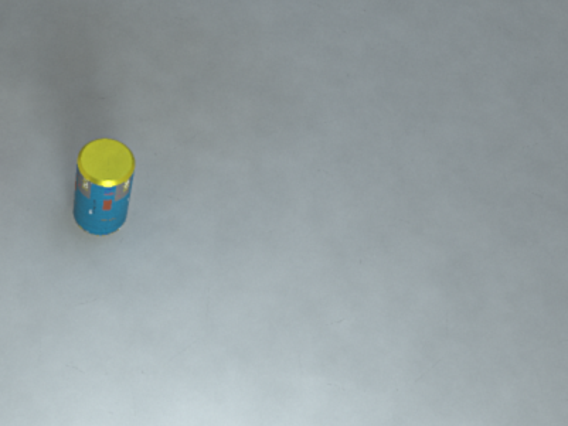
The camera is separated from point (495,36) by 61.1 inches.
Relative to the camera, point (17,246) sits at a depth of 46.9 inches.
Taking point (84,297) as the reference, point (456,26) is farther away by 14.5 inches.
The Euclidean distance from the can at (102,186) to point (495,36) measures 28.5 inches.
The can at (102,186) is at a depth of 44.2 inches.
